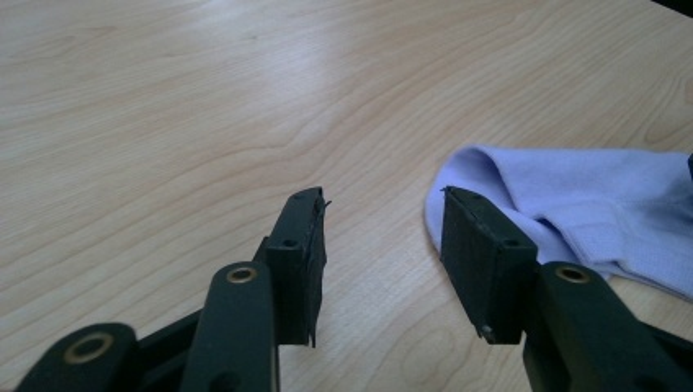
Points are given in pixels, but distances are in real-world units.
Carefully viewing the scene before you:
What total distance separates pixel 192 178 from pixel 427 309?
0.123 meters

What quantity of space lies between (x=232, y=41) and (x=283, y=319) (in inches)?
8.48

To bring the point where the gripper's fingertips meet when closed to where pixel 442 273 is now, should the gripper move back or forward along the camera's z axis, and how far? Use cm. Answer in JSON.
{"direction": "forward", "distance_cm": 3.7}

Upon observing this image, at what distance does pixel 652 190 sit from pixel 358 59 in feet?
0.580

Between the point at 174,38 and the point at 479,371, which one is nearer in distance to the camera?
the point at 479,371

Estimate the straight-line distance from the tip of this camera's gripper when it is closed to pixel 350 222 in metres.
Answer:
0.050

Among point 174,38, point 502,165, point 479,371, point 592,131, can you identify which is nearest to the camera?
point 479,371

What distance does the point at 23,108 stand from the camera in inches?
7.53

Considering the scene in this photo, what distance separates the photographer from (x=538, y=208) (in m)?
0.162

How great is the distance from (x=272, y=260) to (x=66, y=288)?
116mm

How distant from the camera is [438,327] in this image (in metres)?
0.136

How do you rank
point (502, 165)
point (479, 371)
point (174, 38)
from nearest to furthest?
point (479, 371) → point (502, 165) → point (174, 38)

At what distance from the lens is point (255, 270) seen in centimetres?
7.1

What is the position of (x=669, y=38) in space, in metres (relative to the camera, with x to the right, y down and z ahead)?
(0.242, -0.119, 0.265)

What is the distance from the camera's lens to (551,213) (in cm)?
15.4

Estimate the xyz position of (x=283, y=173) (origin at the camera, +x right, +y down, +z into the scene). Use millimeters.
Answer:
(-31, -11, 175)

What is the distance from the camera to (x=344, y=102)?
0.207 m

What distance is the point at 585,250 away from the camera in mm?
141

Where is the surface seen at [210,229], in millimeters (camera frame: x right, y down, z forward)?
(-60, 15, 155)

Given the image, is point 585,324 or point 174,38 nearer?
point 585,324

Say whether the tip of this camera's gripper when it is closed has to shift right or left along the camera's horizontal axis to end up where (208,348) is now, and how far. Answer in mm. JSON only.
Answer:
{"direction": "left", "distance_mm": 30}

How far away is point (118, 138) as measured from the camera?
0.183 meters

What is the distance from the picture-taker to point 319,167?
0.178 m

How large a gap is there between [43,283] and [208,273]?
0.063 metres

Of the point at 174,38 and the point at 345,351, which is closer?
the point at 345,351

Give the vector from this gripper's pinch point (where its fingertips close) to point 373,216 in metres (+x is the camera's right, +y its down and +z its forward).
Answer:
(0.002, 0.007, 0.051)

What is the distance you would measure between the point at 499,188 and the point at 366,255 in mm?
73
